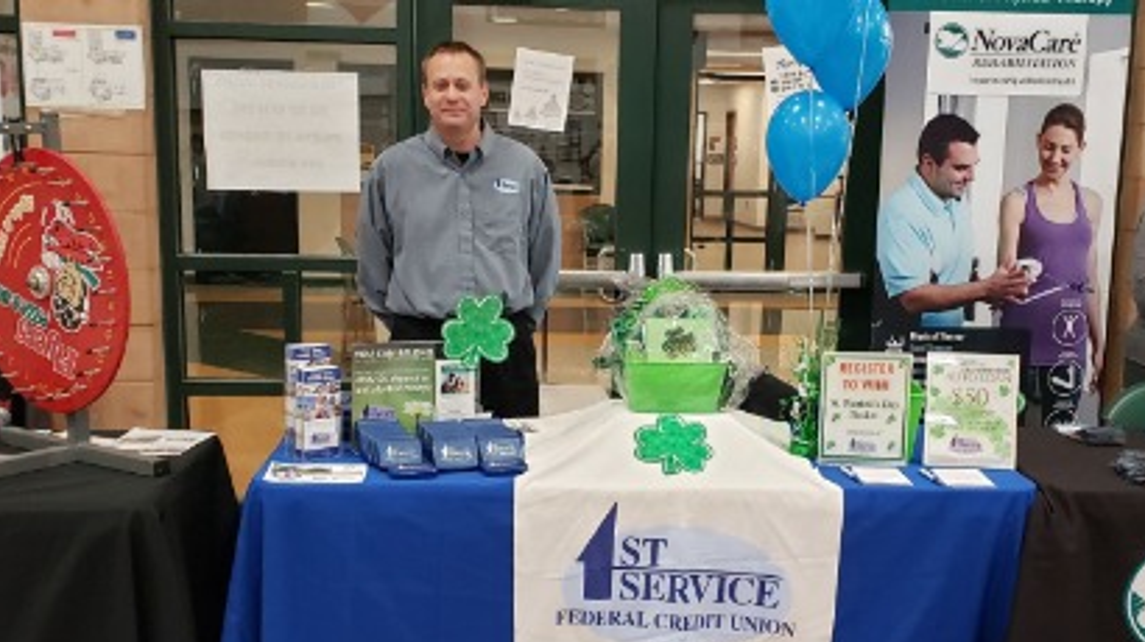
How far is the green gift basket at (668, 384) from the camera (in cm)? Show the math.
Endpoints: (622, 386), (726, 388)
Real span ~ 21.1 cm
Apparent span = sqrt((726 - 622)**2 + (388 - 386)**2) = 104 px
Focal length ~ 1200 px
Depth = focal length * real span / apparent span = 1200 * 21.1 / 104 = 243.5 cm
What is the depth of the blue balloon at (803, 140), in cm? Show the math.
Endpoints: (804, 89), (804, 205)
Real span ~ 25.2 cm
Apparent span = 205 - 89 = 116 px
Depth = focal length * real span / apparent span = 1200 * 25.2 / 116 = 260.7 cm
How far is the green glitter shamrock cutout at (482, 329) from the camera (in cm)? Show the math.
Endpoints: (441, 332), (515, 332)
Real span ~ 15.1 cm
Apparent span = 515 - 441 = 74 px
Depth = focal length * real span / apparent span = 1200 * 15.1 / 74 = 244.9 cm
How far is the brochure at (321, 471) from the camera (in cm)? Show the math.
Endpoints: (265, 472), (366, 473)
Real span ~ 18.7 cm
Apparent span = sqrt((366 - 265)**2 + (473 - 472)**2) = 101 px
Depth = focal length * real span / apparent span = 1200 * 18.7 / 101 = 222.2 cm
